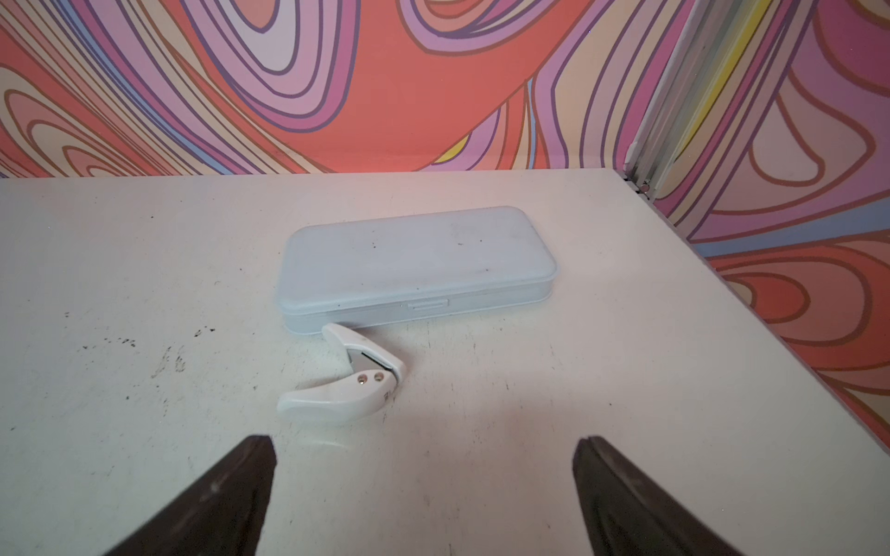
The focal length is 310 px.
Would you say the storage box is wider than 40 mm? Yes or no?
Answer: Yes
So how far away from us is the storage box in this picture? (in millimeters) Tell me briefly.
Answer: Close to 220 mm.
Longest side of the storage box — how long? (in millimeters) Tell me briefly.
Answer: Looks like 199 mm.
